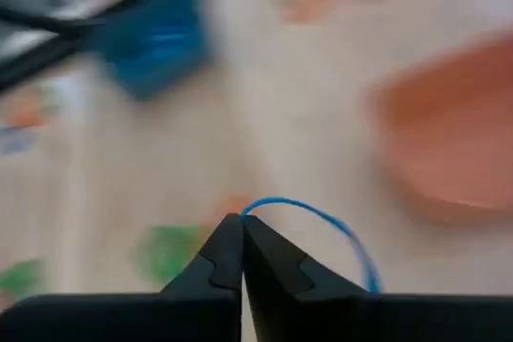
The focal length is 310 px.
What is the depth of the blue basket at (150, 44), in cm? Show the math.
Actual span ≈ 13.6 cm
Edge pixels: (107, 71), (199, 16)
Span in pixels = √((199 − 107)² + (71 − 16)²) = 107 px
Distance = focal length × actual span / span in pixels = 310 × 13.6 / 107 = 39.4 cm
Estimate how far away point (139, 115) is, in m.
0.391
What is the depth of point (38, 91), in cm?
52.1
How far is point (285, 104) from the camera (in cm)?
31.6
